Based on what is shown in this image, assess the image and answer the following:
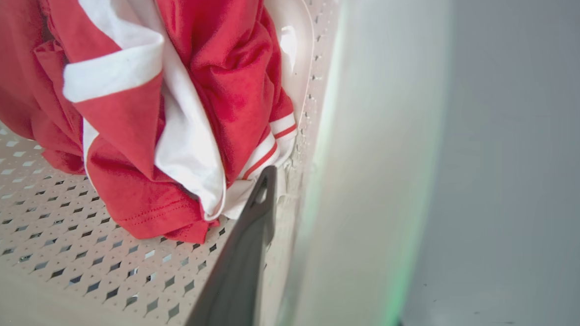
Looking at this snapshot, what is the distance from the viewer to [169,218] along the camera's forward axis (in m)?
0.16

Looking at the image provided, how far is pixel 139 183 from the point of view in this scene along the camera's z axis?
0.15m

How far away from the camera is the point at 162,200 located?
15.7cm

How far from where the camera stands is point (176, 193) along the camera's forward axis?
0.514ft
